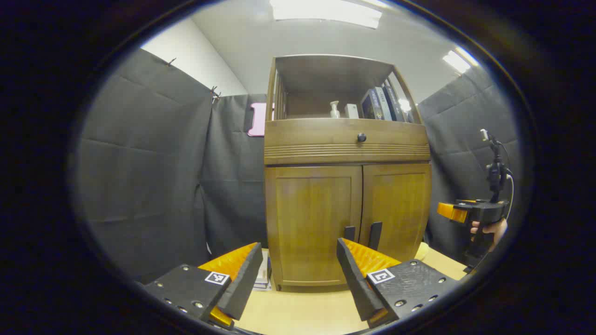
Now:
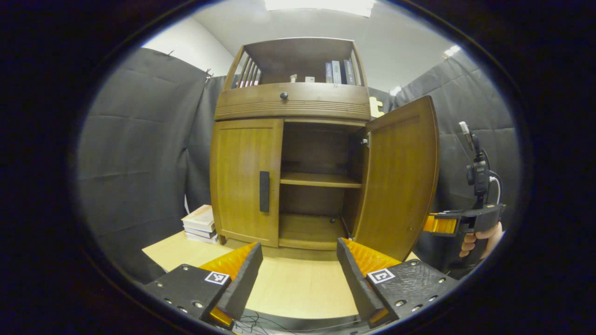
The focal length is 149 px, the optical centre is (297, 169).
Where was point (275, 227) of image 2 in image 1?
hidden
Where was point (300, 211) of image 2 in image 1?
hidden
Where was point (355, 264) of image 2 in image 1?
on the gripper
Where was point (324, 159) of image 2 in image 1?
hidden
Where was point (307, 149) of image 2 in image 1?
hidden
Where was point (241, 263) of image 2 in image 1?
on the gripper
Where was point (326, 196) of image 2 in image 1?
hidden
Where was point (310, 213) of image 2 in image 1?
hidden
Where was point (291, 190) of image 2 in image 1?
hidden
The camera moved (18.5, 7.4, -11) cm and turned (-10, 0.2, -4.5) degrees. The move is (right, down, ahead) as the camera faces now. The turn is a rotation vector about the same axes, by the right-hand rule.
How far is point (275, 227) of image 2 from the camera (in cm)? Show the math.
In image 1: hidden, so can't triangulate
Depth ≈ 50.3 cm
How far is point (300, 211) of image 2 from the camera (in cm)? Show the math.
In image 1: hidden, so can't triangulate
Depth ≈ 89.4 cm
